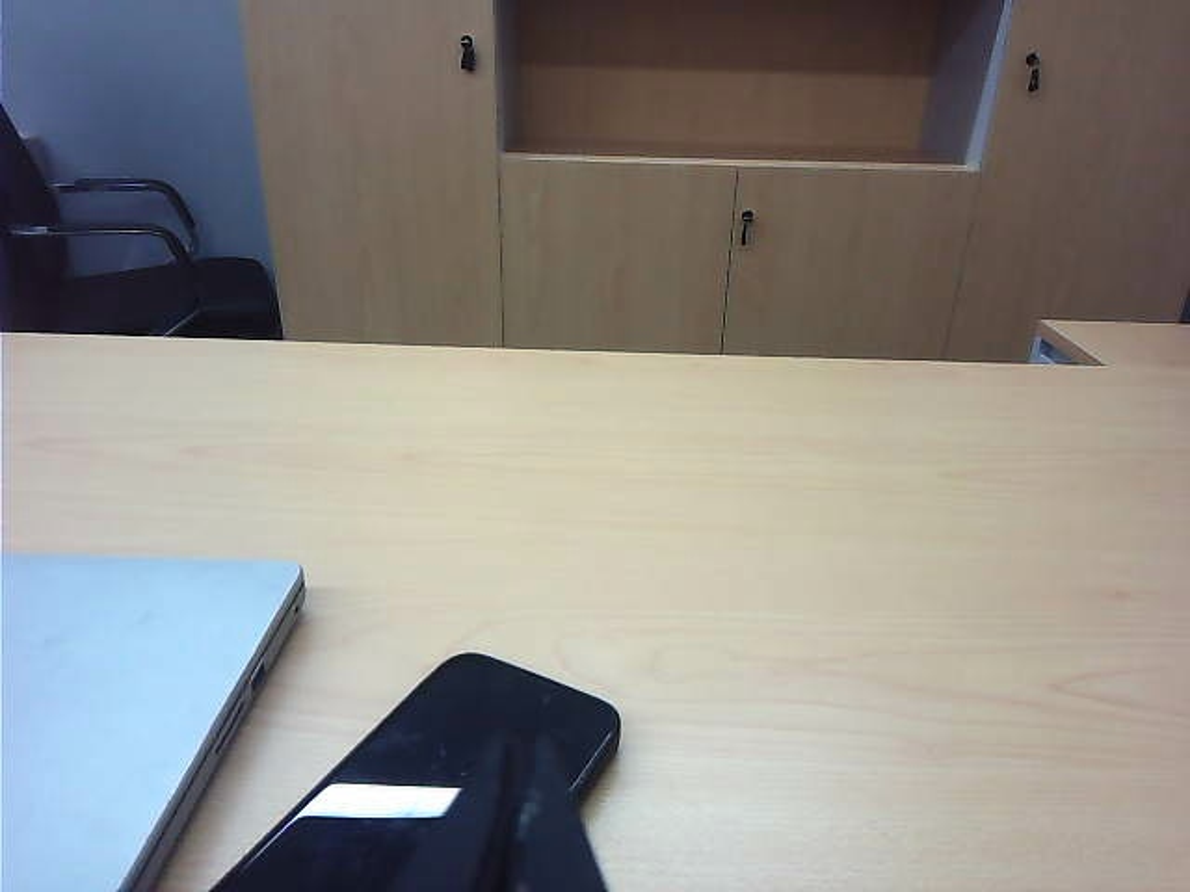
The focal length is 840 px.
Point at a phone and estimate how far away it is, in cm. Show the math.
Pixel: (348, 837)
Endpoints: (244, 856), (586, 693)
Apparent size = sqrt((586 - 244)**2 + (856 - 693)**2) = 379 px
Actual size ~ 12.6 cm
Distance = focal length * actual size / apparent size = 840 * 12.6 / 379 = 27.9 cm
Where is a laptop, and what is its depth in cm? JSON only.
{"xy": [138, 660], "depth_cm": 32.9}
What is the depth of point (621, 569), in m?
0.430
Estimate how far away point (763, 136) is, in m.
2.151
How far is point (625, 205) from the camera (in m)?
1.809
